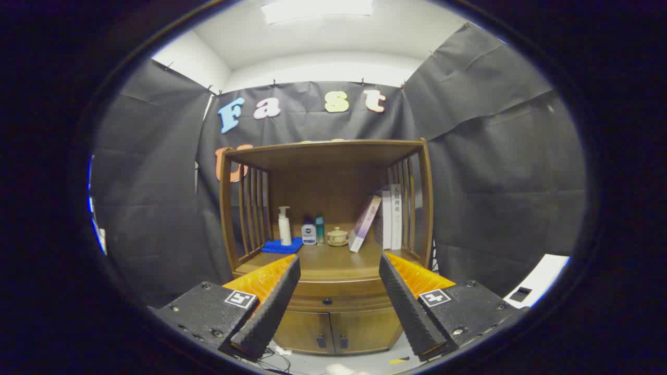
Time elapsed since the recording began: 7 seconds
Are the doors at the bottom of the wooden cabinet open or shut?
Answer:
The doors at the bottom of the cabinet are shut.
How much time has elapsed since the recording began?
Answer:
7 seconds
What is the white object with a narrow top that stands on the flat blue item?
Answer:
It is a white pump bottle.
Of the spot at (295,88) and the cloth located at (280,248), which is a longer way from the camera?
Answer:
the spot at (295,88)
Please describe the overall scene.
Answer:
A wooden cabinet with an open shelf stands before black sheeting decorated with large colourful letters. Several containers and some books are arranged on the shelf. The two jaws of a gripper extend into the foreground.
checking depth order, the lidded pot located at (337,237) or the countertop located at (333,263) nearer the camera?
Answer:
the countertop
